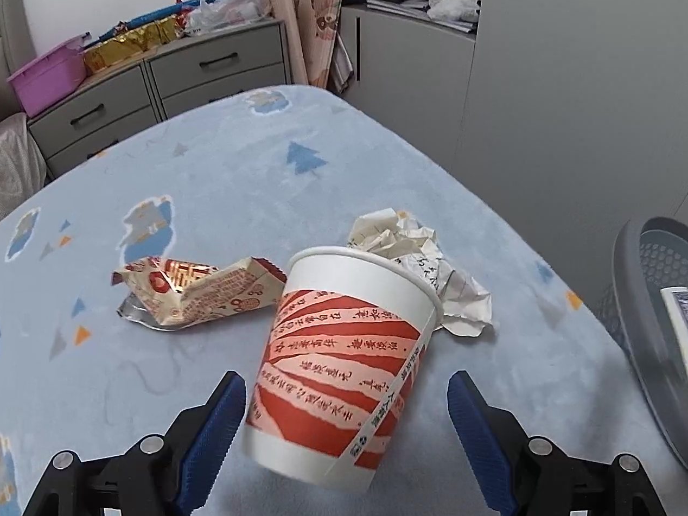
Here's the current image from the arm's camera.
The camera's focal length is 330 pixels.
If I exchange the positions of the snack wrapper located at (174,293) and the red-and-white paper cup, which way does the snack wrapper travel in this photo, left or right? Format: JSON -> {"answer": "right"}
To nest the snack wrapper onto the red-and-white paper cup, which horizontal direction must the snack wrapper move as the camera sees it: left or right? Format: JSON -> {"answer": "right"}
